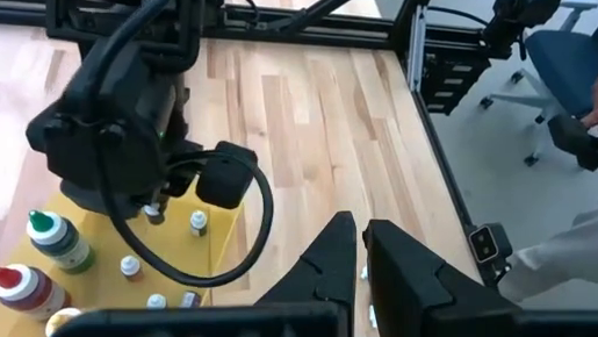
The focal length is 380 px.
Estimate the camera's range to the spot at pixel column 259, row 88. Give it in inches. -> 24.5 in
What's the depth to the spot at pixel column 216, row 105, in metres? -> 0.590 m
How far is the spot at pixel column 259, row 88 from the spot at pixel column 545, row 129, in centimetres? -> 196.2 cm
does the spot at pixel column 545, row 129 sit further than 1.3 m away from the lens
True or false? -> true
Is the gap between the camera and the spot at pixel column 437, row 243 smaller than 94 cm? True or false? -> true
